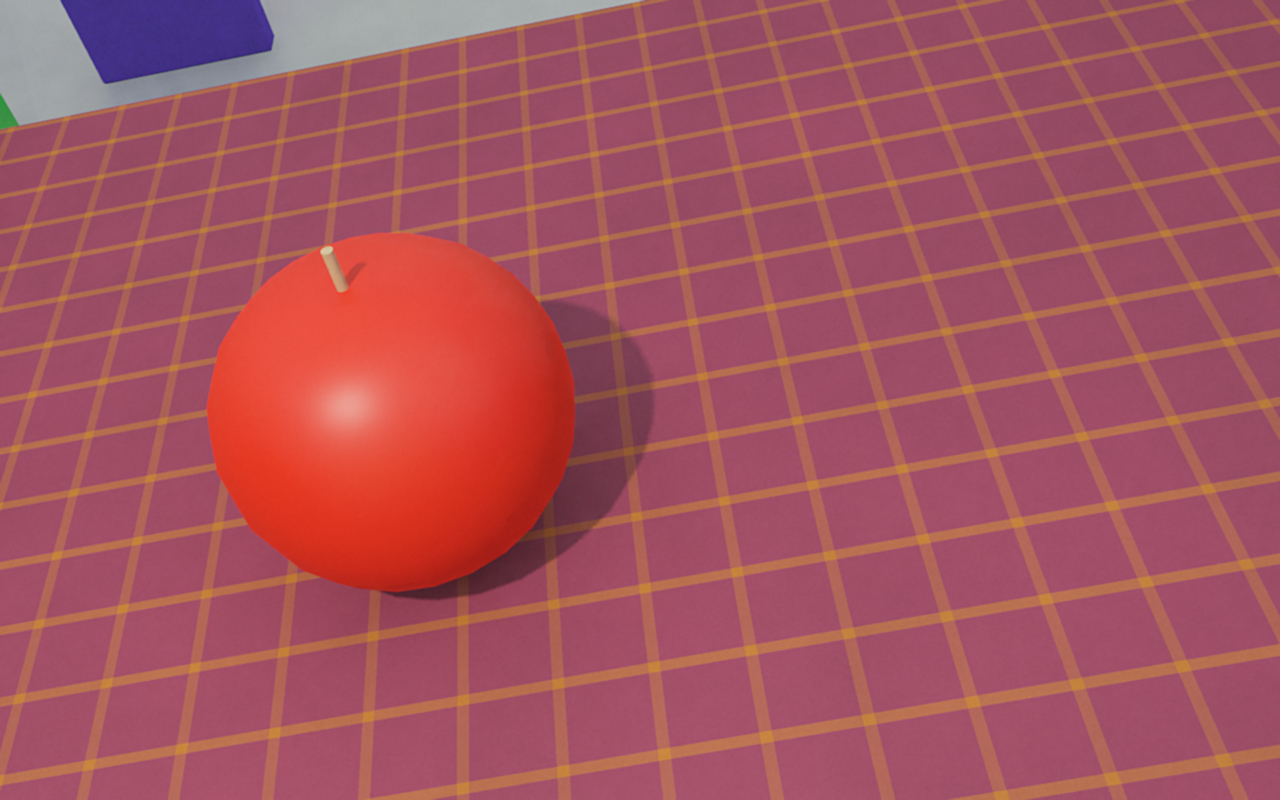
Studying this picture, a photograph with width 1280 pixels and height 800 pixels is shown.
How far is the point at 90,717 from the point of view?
1.023ft

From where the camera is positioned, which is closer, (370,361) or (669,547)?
(370,361)

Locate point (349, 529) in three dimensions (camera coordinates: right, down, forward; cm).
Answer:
(-5.9, 2.6, 27.7)

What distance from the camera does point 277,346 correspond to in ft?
0.913

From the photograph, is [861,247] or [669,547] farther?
[861,247]

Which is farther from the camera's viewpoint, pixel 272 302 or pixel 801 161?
pixel 801 161

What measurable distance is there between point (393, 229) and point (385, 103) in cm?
7.2

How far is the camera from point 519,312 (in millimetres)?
292

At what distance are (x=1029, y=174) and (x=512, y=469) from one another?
0.621ft

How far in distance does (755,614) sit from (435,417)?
8.4 centimetres

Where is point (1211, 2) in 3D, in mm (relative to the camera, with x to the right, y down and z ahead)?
(180, -125, 431)

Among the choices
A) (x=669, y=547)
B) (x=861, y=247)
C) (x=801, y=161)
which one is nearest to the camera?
(x=669, y=547)

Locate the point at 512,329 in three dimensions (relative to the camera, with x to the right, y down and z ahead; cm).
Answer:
(-2.7, -1.5, 28.7)

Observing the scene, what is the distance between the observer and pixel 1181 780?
0.850 ft

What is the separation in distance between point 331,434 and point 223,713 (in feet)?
0.262

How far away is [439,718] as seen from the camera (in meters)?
0.296

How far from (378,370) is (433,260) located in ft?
0.104

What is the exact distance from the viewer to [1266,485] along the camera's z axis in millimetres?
302

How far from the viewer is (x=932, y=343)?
349 millimetres

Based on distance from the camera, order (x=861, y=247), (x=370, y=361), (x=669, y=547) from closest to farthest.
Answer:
(x=370, y=361), (x=669, y=547), (x=861, y=247)

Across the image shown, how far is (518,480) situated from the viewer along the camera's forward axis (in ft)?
0.942

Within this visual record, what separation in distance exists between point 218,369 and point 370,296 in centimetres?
3.9

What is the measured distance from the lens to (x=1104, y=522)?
302 mm
